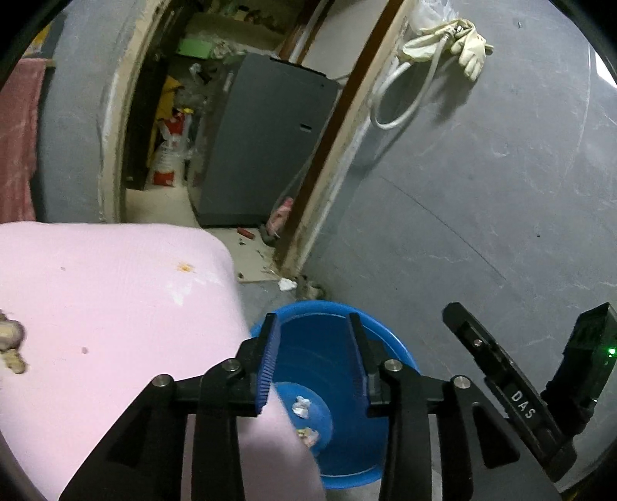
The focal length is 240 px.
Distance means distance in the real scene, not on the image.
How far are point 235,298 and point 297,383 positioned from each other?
0.379 meters

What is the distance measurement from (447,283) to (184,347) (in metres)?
0.646

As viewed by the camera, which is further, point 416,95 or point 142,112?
point 142,112

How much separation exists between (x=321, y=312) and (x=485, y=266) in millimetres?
461

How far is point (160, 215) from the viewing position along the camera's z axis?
41.36 inches

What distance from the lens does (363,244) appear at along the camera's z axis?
0.844m

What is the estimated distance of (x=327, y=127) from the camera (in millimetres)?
771

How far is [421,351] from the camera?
0.638 metres

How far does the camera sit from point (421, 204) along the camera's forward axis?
0.647m

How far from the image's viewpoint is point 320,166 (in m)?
0.815

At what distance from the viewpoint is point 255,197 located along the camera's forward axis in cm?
112.2

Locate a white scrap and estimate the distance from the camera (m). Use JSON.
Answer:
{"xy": [287, 284], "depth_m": 0.999}

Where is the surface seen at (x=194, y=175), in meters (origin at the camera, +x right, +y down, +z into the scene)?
(-0.636, -0.462, 1.133)

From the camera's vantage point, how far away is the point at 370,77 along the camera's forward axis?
595mm

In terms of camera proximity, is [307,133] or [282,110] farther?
[307,133]

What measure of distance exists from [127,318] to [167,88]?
4.851 ft

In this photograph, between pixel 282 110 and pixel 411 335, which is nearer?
pixel 411 335

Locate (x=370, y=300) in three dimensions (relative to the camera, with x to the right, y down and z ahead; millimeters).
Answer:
(215, 145, 820)
